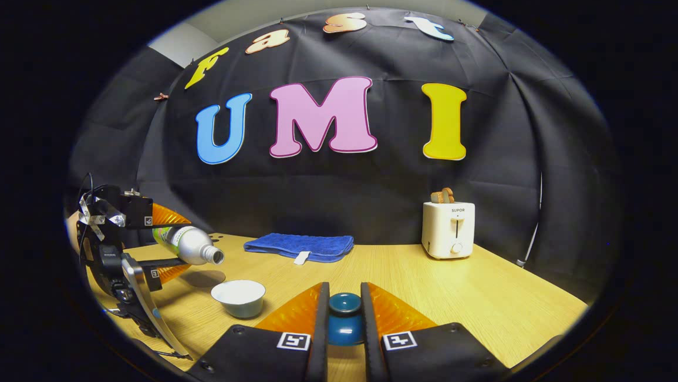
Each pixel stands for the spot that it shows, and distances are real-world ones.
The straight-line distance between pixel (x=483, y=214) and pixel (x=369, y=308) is 63.0 cm.
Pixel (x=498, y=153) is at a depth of 46.8 cm.
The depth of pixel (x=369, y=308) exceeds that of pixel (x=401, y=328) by 2.4 cm.
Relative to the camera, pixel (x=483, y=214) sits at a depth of 50.1 cm.
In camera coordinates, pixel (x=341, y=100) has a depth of 59.1 cm.
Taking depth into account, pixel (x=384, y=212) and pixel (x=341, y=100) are 46.9 cm apart.
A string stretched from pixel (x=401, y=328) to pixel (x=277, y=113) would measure 77.2 cm.
